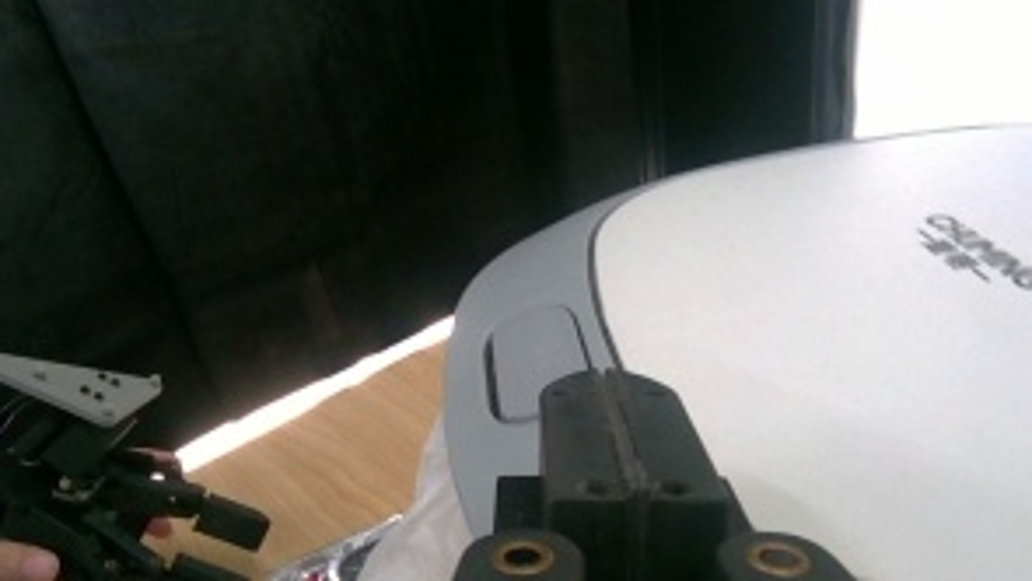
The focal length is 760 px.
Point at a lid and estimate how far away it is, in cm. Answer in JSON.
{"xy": [932, 376], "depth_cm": 13.3}
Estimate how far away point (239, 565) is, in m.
0.482
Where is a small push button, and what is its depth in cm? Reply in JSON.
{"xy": [533, 358], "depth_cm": 16.2}
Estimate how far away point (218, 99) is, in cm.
120.3
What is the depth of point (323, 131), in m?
1.326
